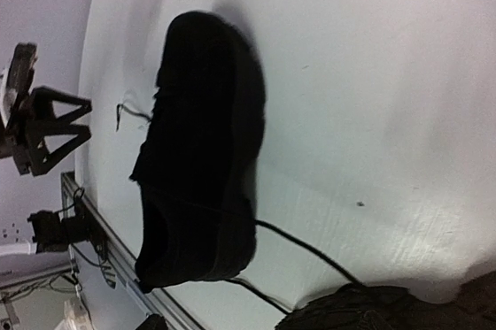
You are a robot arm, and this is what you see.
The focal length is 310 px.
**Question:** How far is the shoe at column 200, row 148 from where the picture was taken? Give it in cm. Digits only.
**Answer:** 26.0

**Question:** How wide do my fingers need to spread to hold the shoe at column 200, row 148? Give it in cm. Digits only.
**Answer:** 11.0

